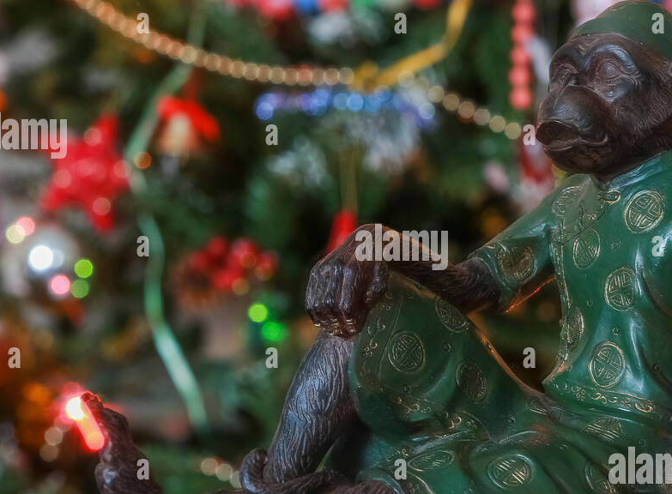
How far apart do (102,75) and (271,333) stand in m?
0.69

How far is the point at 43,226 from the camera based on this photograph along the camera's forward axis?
230 centimetres

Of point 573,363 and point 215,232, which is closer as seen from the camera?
point 573,363

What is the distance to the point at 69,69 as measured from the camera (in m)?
2.50

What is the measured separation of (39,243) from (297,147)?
0.49 m

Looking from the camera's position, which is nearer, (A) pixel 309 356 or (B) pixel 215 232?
(A) pixel 309 356

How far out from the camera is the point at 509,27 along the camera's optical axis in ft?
7.31

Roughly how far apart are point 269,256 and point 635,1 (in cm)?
114

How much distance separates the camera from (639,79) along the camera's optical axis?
3.67ft

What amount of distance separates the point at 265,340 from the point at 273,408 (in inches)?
5.4

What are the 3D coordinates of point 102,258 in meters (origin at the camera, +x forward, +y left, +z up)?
(2.33, 0.42, -0.02)

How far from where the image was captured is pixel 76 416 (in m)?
1.48

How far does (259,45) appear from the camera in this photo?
228cm

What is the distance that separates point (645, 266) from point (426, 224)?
1164 millimetres

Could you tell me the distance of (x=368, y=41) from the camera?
232 cm

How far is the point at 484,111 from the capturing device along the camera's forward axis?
2.19 m

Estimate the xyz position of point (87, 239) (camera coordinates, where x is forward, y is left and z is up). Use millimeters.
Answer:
(2335, 450, 13)

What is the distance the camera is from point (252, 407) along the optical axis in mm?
2206

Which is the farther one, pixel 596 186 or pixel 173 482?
pixel 173 482

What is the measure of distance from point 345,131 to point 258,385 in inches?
18.1

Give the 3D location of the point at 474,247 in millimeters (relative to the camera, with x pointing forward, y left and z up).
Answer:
(2304, -252, -1)
